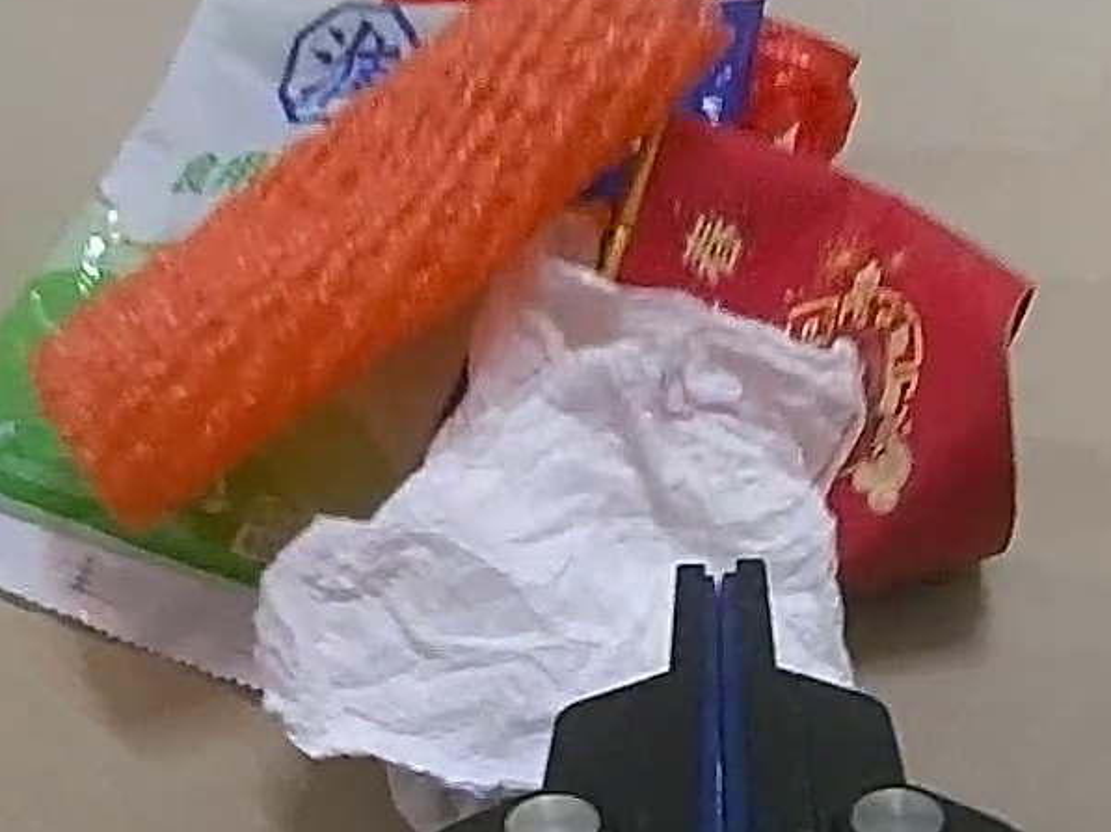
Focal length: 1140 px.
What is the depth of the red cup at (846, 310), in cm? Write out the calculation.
True size ≈ 9.1 cm
Edges: (701, 117), (1013, 532)
Size in pixels = sqrt((1013 - 701)^2 + (532 - 117)^2) = 519 px
Depth = focal length * true size / size in pixels = 1140 * 9.1 / 519 = 20.0 cm
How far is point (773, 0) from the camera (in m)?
0.399
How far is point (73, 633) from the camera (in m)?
0.176
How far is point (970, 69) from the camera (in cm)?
36.3
